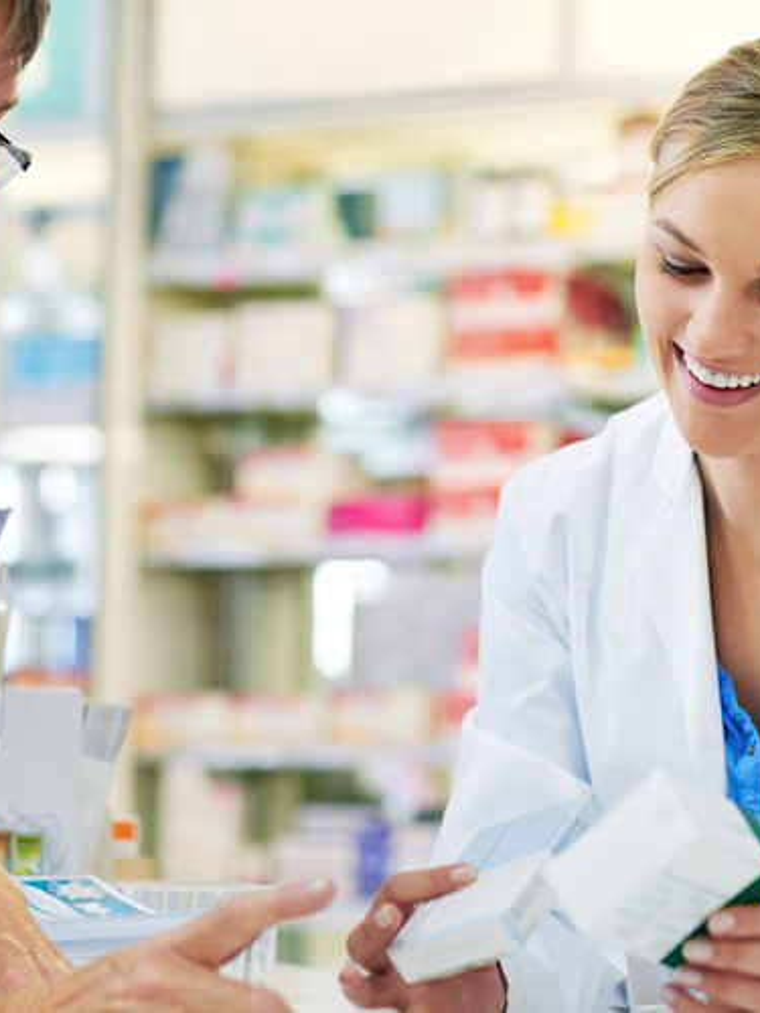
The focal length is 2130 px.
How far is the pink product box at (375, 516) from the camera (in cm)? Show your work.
Endpoints: (325, 516), (427, 515)
Physical size ≈ 25.1 cm
Size in pixels = √((427 - 325)² + (516 - 515)²) = 102 px
Depth = focal length × physical size / size in pixels = 2130 × 25.1 / 102 = 524.1 cm
